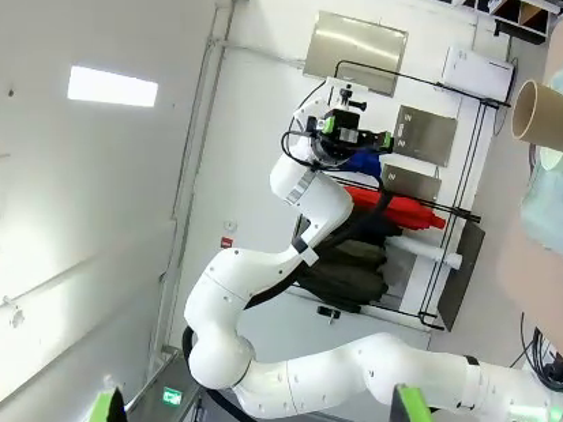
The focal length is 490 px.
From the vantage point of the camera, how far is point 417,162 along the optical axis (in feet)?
13.568

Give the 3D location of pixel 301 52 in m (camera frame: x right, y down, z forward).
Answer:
(0.186, -1.375, 4.134)

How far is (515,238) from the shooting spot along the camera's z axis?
95.0 centimetres

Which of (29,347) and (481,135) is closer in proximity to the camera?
(29,347)

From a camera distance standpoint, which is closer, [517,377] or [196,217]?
[517,377]

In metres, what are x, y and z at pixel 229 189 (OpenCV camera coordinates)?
(-0.451, -0.188, 4.317)

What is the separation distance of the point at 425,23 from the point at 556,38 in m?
3.367

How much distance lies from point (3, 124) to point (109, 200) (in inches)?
43.70

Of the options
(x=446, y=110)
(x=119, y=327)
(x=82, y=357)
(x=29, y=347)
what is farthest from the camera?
(x=446, y=110)

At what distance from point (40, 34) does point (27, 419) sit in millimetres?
1975

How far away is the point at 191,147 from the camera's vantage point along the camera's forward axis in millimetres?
4003

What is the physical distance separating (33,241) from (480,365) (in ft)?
6.591

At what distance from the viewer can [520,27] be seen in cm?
313.4

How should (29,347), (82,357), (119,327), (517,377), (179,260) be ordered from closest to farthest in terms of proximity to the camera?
(517,377)
(29,347)
(82,357)
(119,327)
(179,260)

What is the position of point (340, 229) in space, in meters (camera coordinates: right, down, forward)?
(0.123, 0.038, 1.033)

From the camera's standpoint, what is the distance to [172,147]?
362.7 cm

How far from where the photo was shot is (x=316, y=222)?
99.7cm

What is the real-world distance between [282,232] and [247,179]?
55.6 centimetres

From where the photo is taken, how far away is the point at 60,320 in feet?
8.150

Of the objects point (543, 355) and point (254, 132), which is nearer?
point (543, 355)

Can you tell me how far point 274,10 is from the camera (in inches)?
162.11

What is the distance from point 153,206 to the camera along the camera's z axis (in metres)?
3.486

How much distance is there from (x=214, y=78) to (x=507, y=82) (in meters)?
2.495
